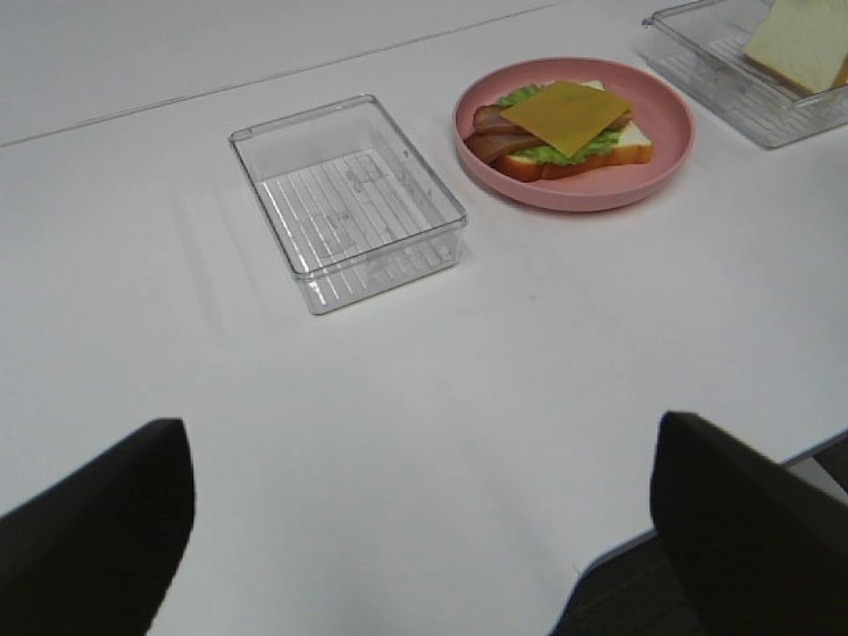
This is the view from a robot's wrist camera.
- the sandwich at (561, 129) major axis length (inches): 5.8
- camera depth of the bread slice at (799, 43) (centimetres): 62.7
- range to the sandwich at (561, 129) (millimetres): 558
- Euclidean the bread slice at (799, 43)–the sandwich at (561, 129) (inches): 10.6
